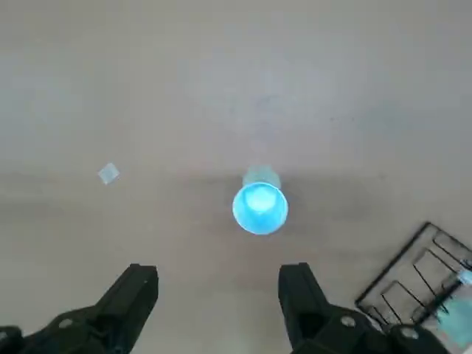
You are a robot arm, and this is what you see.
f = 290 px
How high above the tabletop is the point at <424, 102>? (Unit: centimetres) 0.0 cm
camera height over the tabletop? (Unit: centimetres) 55.6 cm
